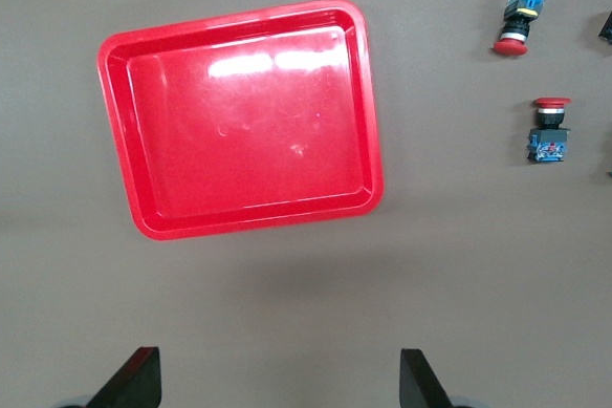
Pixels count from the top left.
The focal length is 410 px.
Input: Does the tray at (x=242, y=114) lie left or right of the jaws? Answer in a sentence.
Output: To line up with the tray at (x=242, y=114), the gripper must shift left.
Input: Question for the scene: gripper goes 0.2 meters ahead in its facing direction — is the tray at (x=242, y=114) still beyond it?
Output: yes
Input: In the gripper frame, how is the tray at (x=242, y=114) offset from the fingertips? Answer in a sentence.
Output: Measured from the fingertips in the end effector's frame, the tray at (x=242, y=114) lies 0.074 meters to the left, 0.145 meters up and 0.375 meters forward.
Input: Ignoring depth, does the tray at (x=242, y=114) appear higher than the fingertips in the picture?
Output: Yes.
